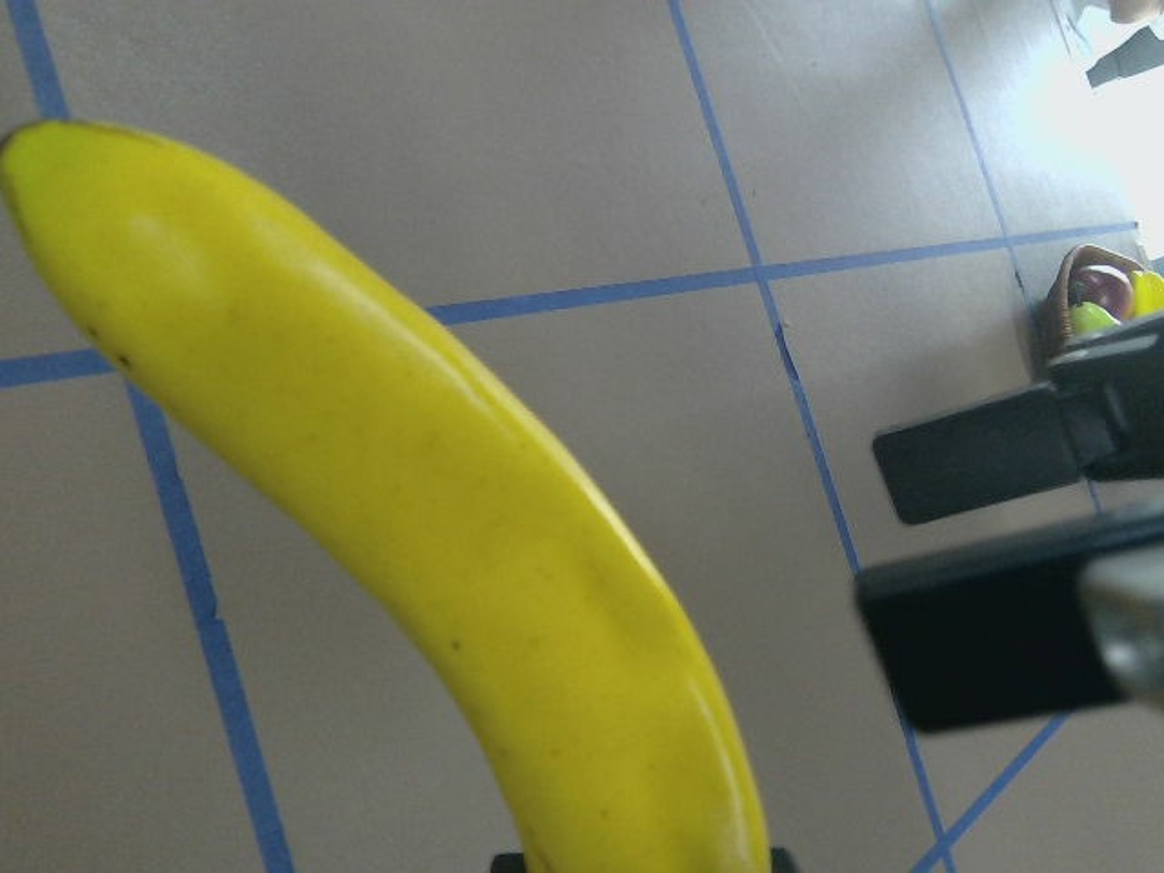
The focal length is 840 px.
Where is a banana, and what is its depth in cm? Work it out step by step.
Pixel: (215, 295)
Opposite edges: (330, 550), (514, 398)
Apparent size = √((514 - 330)² + (550 - 398)²) = 239 px
True size ≈ 3.5 cm
Depth = focal length · true size / apparent size = 840 · 3.5 / 239 = 12.3 cm
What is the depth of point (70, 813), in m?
0.280
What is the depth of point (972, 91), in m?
0.847
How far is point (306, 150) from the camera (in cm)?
38.5
